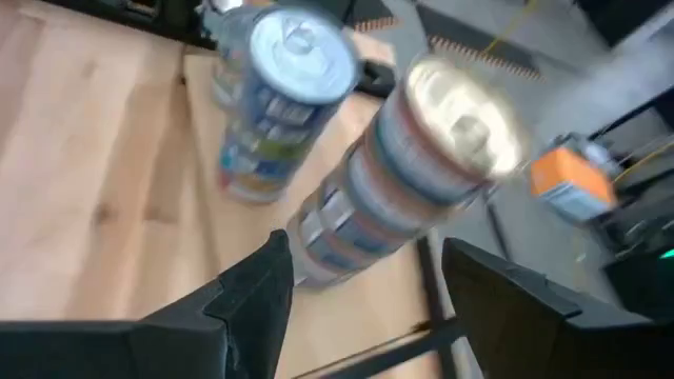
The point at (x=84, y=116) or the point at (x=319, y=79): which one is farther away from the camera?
The point at (x=84, y=116).
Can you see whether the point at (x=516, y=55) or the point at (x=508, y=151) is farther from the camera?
The point at (x=516, y=55).
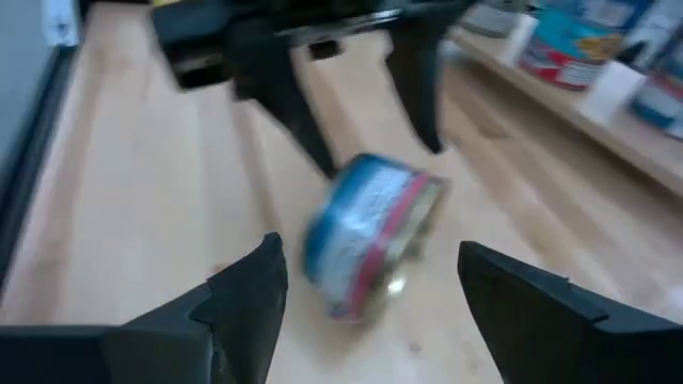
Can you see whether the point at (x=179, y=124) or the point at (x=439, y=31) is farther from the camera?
The point at (x=179, y=124).
